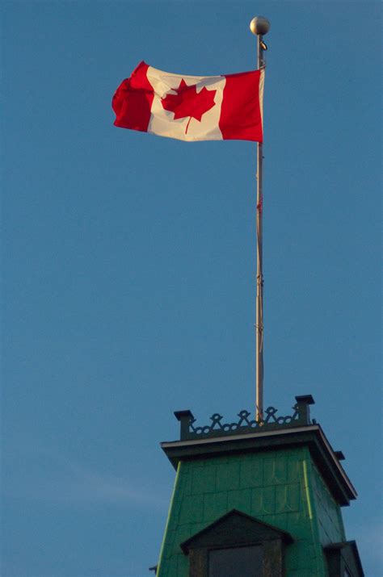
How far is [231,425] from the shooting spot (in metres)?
41.8

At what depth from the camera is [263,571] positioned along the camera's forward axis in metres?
38.4

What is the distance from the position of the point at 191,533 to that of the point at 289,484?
2979 millimetres

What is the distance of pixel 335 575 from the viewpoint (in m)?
38.9

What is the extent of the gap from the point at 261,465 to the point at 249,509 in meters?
1.52

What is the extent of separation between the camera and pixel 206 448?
41656 mm

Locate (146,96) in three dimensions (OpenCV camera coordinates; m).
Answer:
(-1.47, -6.29, 48.50)

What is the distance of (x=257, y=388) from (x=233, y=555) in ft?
17.1

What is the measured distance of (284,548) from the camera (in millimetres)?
38812

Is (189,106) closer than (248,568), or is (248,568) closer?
(248,568)

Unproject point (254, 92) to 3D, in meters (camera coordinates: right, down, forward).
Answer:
(2.02, -6.25, 47.19)

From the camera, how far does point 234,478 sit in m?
41.0

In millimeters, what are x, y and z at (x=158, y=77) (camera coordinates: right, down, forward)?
(-1070, -6895, 48469)

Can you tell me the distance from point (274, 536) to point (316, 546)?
113 cm

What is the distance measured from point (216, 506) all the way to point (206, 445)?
1.93 metres

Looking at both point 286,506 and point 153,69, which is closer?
point 286,506

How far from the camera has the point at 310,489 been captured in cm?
4009

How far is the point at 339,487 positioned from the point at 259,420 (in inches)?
136

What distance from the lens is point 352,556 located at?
134 feet

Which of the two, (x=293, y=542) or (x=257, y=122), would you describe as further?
(x=257, y=122)

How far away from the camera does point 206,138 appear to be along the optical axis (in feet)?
154
